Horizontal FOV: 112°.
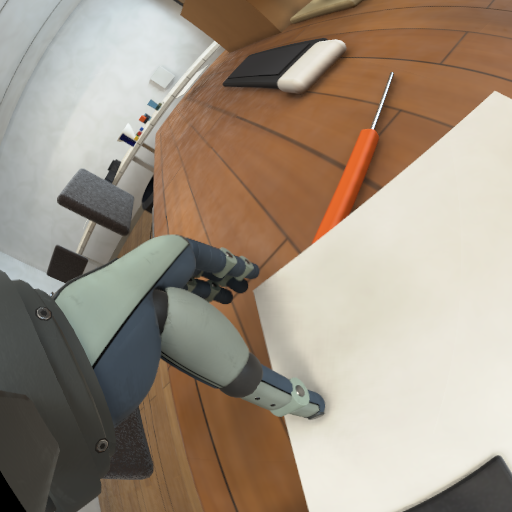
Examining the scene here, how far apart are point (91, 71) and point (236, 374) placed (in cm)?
446.4

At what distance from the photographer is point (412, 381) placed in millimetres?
87

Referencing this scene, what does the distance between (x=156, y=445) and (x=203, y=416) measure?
192.8 centimetres

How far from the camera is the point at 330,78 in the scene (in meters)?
0.319

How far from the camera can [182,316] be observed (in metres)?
0.075

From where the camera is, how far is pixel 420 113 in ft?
0.613

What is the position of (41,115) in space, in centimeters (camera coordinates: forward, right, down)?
(265.2, -331.3, -217.0)

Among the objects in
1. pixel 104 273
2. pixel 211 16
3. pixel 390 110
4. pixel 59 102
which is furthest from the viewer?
pixel 59 102

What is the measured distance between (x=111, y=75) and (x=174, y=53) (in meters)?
0.996

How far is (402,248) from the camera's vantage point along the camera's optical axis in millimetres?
115

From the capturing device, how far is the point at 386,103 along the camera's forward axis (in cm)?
22.3

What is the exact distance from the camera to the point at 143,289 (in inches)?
2.86

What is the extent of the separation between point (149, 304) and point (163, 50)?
4344 millimetres

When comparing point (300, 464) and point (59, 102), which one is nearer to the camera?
point (300, 464)

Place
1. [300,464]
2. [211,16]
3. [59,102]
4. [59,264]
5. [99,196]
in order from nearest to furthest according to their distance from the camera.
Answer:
1. [300,464]
2. [211,16]
3. [99,196]
4. [59,264]
5. [59,102]

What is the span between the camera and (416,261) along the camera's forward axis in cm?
10.8

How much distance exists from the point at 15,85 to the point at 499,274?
461.7 centimetres

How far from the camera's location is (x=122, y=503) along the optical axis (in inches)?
59.82

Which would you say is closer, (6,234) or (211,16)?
(211,16)

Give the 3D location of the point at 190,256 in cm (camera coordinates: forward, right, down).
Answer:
(10.9, -2.8, 0.0)

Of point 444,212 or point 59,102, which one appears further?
point 59,102

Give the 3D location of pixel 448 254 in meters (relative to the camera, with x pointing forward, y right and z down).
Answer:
(0.096, 0.087, -0.001)

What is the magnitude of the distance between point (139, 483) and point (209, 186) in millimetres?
2475
